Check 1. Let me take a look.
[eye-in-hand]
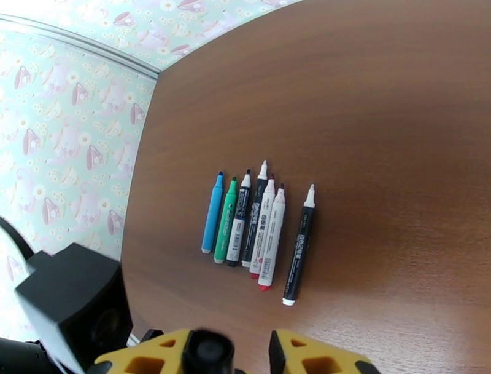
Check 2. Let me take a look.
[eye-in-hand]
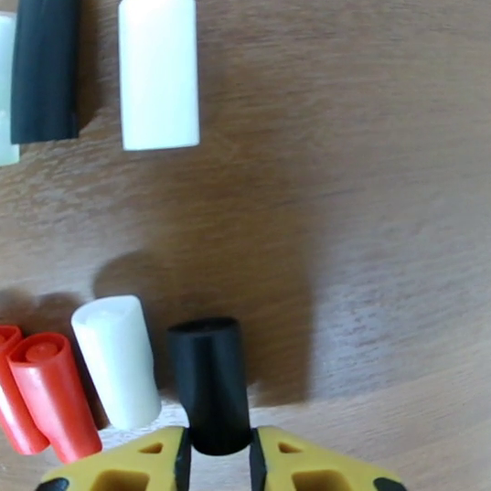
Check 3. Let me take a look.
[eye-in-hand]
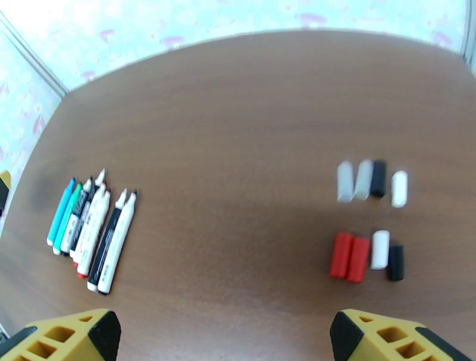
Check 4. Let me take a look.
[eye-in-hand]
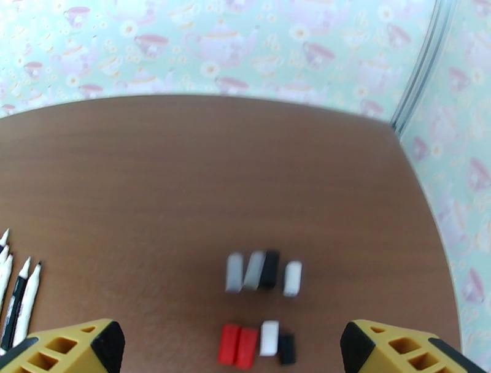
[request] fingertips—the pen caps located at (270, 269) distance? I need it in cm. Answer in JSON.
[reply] {"result_cm": 17.2}
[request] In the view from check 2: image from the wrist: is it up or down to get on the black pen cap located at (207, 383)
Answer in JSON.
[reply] {"result": "up"}
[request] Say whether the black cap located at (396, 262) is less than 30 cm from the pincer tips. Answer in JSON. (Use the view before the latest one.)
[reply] {"result": true}
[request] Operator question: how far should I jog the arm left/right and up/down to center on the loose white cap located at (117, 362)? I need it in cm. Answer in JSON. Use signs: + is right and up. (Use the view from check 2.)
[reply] {"right_cm": -2.8, "up_cm": 2.2}
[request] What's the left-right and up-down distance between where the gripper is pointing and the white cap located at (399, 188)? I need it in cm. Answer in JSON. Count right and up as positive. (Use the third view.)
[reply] {"right_cm": 16.2, "up_cm": 0.1}
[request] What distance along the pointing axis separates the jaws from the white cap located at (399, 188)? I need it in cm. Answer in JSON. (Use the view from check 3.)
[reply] {"result_cm": 12.8}
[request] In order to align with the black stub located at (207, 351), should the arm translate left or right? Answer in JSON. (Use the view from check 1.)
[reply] {"result": "left"}
